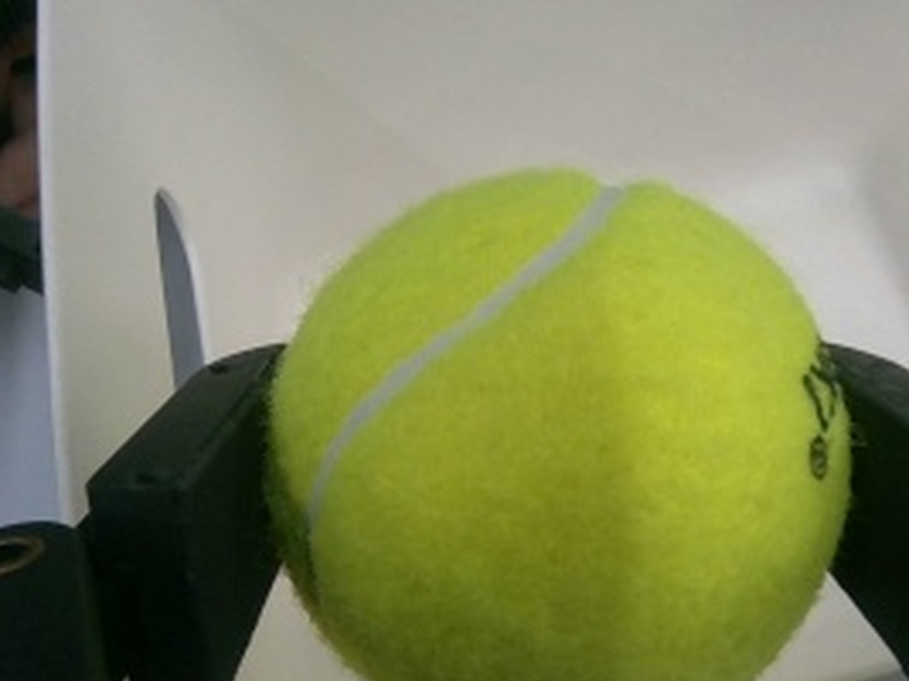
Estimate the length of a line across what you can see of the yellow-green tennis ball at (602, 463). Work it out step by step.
Physical size: about 6.4 cm
Edge pixels: (274, 463), (849, 463)
Size in the image = 849 - 274 = 575 px
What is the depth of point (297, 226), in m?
0.229
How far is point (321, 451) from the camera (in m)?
0.076
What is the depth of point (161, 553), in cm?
7.0
